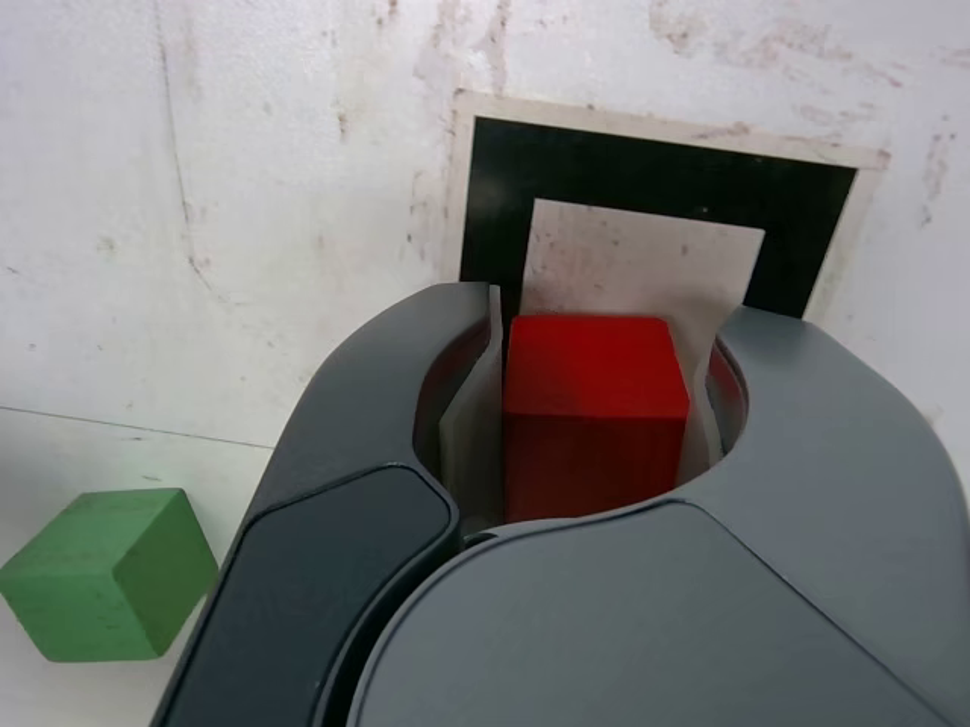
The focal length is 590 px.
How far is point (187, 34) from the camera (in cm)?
14.5
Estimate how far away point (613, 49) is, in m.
0.14
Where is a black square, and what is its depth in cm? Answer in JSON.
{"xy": [655, 173], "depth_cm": 15.0}
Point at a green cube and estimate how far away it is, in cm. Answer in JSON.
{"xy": [106, 573], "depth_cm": 17.6}
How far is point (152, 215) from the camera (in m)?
0.17
